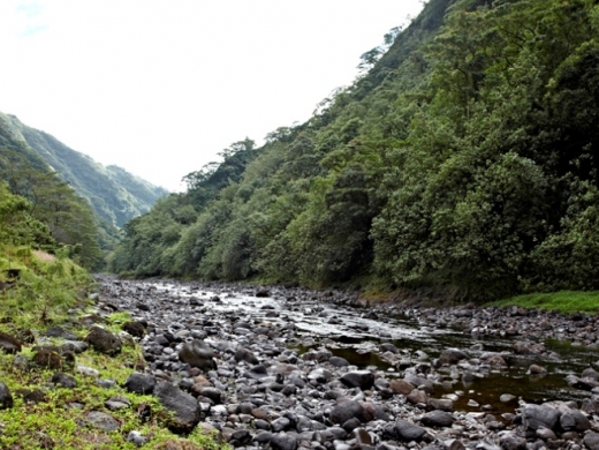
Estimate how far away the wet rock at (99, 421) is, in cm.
466.0
